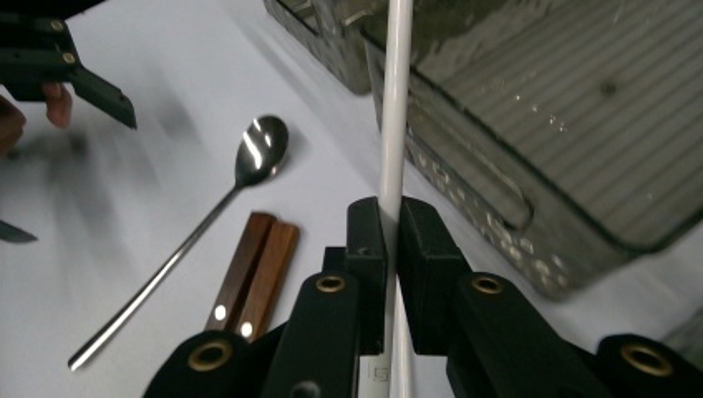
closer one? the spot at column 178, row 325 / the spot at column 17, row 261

It looks like the spot at column 178, row 325 is nearer.

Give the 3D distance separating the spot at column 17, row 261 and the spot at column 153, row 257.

They're about 10.3 cm apart.

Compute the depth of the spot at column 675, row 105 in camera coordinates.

Its depth is about 21.0 cm.

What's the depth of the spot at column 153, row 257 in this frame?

About 22.4 cm.

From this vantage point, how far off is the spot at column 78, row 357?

Approximately 20.1 cm.

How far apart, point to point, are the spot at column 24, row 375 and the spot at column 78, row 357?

Around 3.3 cm, point to point.

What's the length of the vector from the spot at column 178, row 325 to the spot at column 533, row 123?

Approximately 24.0 cm.

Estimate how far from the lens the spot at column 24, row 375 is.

Estimated at 20.2 cm.

